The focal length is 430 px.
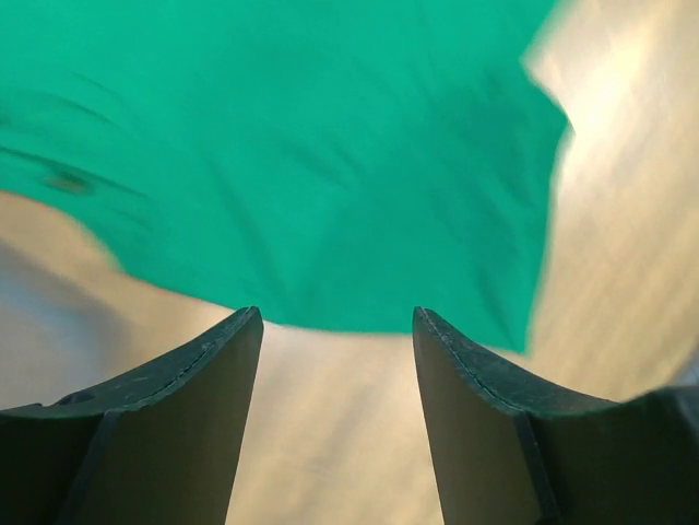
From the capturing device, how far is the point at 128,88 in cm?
28.3

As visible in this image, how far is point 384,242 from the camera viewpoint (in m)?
0.285

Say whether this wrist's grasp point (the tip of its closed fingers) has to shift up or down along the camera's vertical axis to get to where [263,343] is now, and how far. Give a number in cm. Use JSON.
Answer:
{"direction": "down", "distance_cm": 3.7}

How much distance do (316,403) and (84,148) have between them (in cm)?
23.9

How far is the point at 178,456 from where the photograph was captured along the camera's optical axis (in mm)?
79

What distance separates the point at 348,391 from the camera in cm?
30.3

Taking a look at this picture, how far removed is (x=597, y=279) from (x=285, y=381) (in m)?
0.225

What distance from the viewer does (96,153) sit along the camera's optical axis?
0.290 m

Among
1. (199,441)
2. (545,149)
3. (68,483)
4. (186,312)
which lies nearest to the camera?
(68,483)

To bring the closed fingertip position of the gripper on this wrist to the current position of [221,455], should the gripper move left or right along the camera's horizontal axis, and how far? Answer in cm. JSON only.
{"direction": "left", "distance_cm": 2.6}

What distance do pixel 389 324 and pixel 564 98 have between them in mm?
183

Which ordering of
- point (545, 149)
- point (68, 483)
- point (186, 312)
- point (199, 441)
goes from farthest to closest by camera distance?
point (186, 312), point (545, 149), point (199, 441), point (68, 483)

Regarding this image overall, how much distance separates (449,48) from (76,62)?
247 mm

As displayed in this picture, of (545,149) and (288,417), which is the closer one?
(545,149)

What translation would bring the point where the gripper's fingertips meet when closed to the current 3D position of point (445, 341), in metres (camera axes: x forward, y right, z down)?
(-0.044, 0.029, 0.002)

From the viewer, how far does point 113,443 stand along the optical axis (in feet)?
0.191

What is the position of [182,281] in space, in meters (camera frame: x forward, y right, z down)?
(0.300, -0.119, 0.009)

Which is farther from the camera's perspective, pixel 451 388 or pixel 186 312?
pixel 186 312

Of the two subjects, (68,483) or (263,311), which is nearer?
(68,483)

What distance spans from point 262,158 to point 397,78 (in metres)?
0.101

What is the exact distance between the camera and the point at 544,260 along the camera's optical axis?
28.2 cm

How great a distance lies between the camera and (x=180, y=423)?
80 millimetres

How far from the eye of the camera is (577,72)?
0.871 feet

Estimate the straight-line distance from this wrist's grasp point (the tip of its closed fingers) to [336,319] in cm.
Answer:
14.5

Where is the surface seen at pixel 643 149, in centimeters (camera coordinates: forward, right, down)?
(26.9, 18.6, -7.6)

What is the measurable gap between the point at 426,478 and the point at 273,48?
12.36 inches

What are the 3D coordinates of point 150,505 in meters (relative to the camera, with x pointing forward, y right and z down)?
(0.072, -0.035, 0.040)
